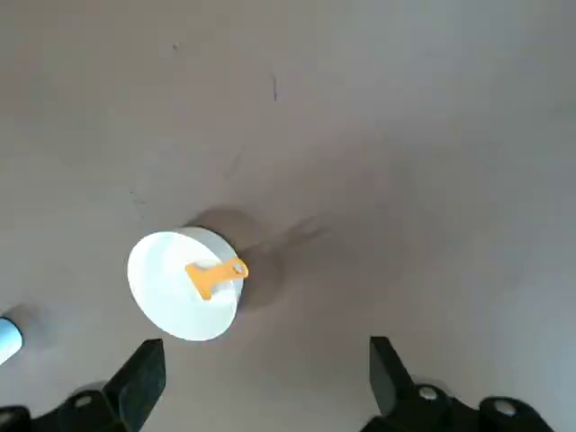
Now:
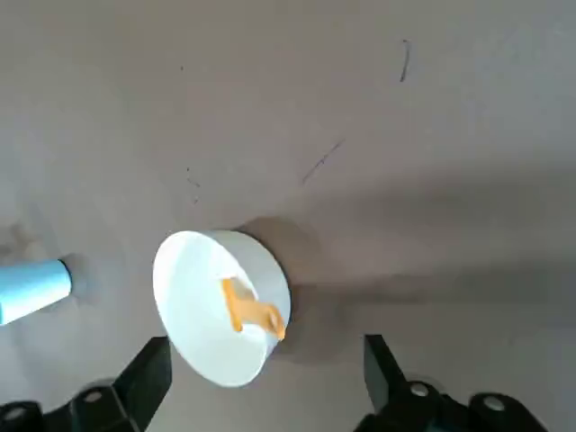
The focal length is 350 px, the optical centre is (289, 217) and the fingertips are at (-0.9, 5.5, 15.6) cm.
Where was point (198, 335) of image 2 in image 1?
[177, 313]
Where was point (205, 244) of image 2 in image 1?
[168, 240]
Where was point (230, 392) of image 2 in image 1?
[210, 348]
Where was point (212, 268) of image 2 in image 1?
[176, 260]
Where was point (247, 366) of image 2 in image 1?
[222, 319]
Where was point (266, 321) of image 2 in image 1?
[232, 272]
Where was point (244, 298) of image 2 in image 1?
[208, 269]
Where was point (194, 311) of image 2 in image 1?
[169, 298]
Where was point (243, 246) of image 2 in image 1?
[198, 232]
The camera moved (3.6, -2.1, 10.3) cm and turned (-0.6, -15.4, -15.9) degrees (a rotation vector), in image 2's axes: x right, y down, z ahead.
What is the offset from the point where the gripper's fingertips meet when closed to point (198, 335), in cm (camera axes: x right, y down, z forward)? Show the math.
In image 1: (177, 313)
Lens distortion: small
Corrected for the turn = (177, 313) rotated by (0.6, 15.4, 15.9) degrees = (254, 284)
Parallax in x = 254 - 198 = 56 px
Pixels from centre = 254 - 289 = -35 px
Depth = (focal length · move right - pixels from centre · move ahead) / parallax = (350 · 3.6 - (-35) · 10.3) / 56 = (1260 - (-360.5)) / 56 = 1620.5 / 56 = 28.9 cm
Right of the camera = (x - centre x) · depth / focal length = (198 - 289) · 28.9 / 350 = -7.5 cm
Down from the camera = (y - centre y) · depth / focal length = (335 - 217) · 28.9 / 350 = 9.7 cm
Offset = (right, down, depth) - fingertips = (-7.5, 9.7, 28.9) - (-0.9, 5.5, 15.6) = (-6.6, 4.2, 13.3) cm
Between the fingers? no
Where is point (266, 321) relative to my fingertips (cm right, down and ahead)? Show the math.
In image 1: (232, 272)
Lens distortion: small
Corrected for the turn = (232, 272) rotated by (0.6, 15.4, 15.9) degrees = (313, 263)
Parallax in y = 263 - 321 = -58 px
Pixels from centre = 263 - 217 = 46 px
Depth = (focal length · move down - pixels from centre · move ahead) / parallax = (350 · (-2.1) - 46 · 10.3) / (-58) = (-735 - 473.8) / (-58) = -1208.8 / (-58) = 20.8 cm
Right of the camera = (x - centre x) · depth / focal length = (266 - 289) · 20.8 / 350 = -1.4 cm
Down from the camera = (y - centre y) · depth / focal length = (321 - 217) · 20.8 / 350 = 6.2 cm
Offset = (right, down, depth) - fingertips = (-1.4, 6.2, 20.8) - (-0.9, 5.5, 15.6) = (-0.5, 0.7, 5.2) cm
Between the fingers? no
